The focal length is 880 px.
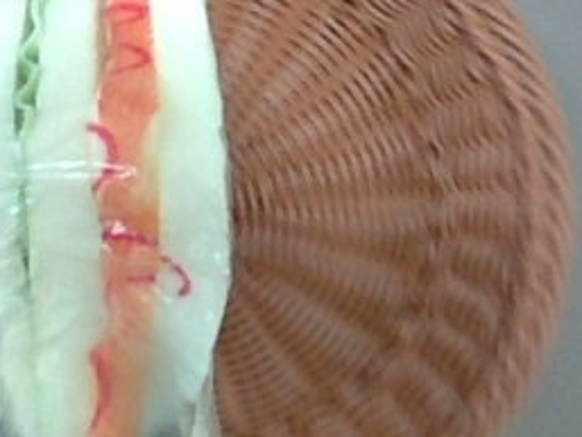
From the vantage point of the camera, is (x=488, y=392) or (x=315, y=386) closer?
(x=488, y=392)

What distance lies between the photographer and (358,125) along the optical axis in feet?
1.177

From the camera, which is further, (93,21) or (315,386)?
(315,386)

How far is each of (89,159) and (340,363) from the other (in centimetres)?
24.6

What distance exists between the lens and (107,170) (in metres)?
0.151

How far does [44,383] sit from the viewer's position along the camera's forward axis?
0.446 ft

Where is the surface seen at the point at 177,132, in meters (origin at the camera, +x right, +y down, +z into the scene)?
(-0.020, -0.015, 0.156)

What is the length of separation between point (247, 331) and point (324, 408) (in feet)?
0.151

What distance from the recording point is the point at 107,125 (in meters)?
0.155

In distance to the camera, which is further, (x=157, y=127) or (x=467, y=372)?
(x=467, y=372)

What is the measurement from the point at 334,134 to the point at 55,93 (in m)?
0.210

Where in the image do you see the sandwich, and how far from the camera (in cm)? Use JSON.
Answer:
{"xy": [96, 254], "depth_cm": 14.5}

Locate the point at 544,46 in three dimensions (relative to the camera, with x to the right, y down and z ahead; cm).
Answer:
(10.3, -7.1, 37.2)

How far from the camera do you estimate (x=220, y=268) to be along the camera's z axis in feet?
0.497

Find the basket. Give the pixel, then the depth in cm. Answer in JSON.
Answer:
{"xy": [381, 141], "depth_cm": 36.2}

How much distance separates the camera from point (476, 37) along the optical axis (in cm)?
31.0

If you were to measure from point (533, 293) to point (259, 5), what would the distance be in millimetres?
148

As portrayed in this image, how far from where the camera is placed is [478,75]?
1.064 feet

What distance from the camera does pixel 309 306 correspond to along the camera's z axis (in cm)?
37.4
